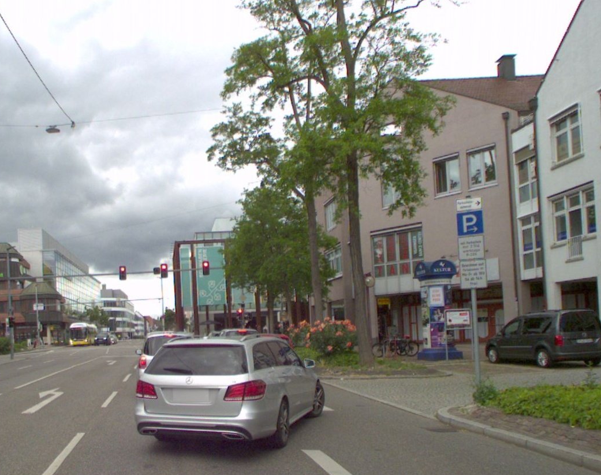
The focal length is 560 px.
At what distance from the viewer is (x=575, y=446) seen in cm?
725

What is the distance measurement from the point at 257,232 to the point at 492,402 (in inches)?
828

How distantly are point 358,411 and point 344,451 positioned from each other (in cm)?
389

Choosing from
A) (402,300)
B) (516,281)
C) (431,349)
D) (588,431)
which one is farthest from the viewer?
(402,300)

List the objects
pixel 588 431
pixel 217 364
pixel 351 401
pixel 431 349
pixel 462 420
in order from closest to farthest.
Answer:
pixel 217 364 → pixel 588 431 → pixel 462 420 → pixel 351 401 → pixel 431 349

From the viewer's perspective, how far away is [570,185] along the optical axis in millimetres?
28257

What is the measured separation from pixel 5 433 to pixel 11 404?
12.4 ft

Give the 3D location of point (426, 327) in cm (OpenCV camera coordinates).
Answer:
(500, 387, 2539)

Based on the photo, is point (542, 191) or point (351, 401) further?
point (542, 191)

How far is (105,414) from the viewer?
960cm

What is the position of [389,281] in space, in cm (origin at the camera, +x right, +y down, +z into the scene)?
(512, 289, 3734)

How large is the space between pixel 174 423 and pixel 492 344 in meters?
18.9

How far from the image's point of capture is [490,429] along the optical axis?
8626 mm

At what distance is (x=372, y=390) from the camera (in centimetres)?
1422

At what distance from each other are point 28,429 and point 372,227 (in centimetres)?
3158

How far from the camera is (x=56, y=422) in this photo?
8596 mm

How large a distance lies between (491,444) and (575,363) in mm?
14557

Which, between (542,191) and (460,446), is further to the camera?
(542,191)

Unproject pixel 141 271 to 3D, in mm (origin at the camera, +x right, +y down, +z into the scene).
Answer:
(-11742, 2305, 39997)

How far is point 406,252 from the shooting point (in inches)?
1454

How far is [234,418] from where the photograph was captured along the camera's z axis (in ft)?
20.6

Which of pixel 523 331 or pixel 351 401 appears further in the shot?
pixel 523 331

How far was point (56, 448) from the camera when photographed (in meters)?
6.56
